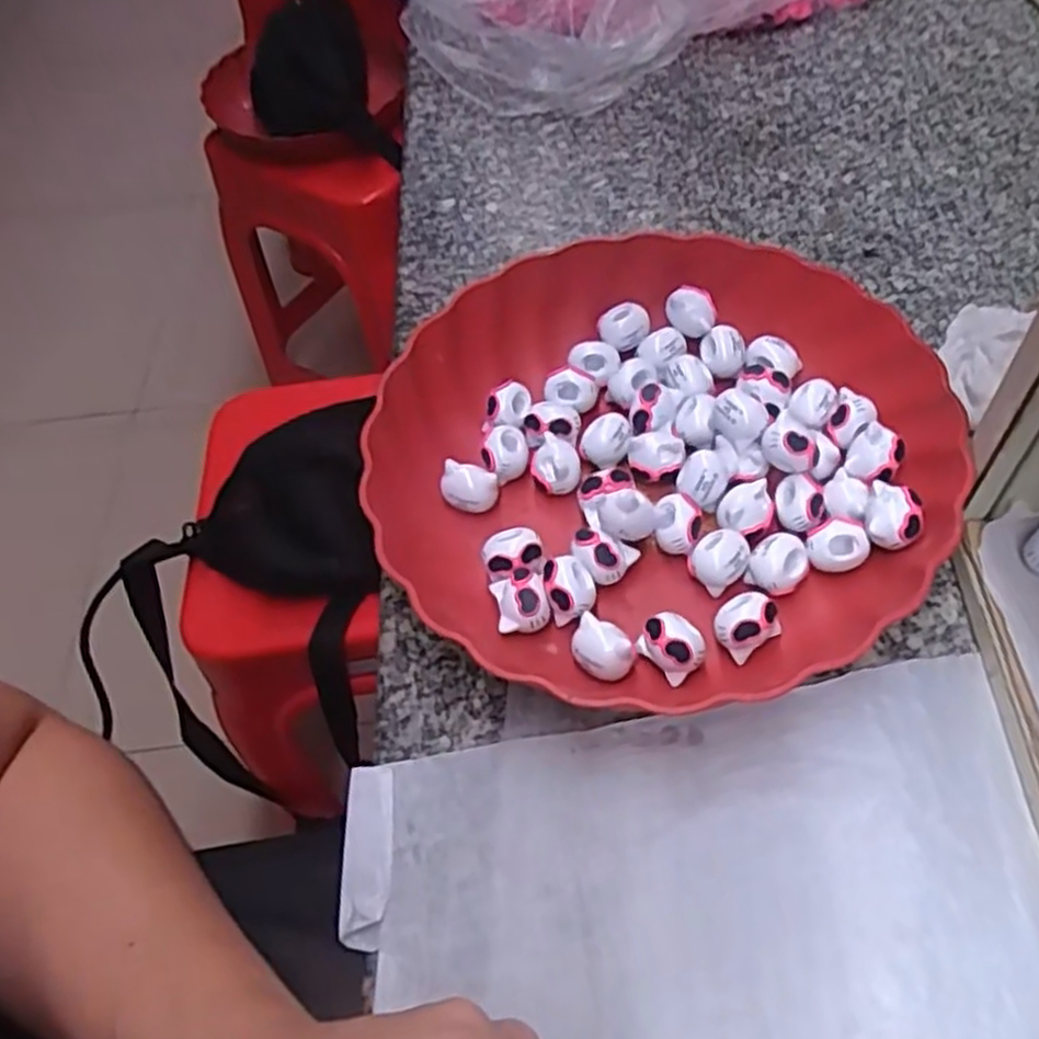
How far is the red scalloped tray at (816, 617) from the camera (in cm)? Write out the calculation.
Opposite edges: (363, 472), (974, 472)
Physical size ≈ 27.8 cm
Size in pixels = 974 − 363 = 611 px
Focal length ≈ 840 px
Distance from the camera = focal length × physical size / size in pixels = 840 × 27.8 / 611 = 38.2 cm
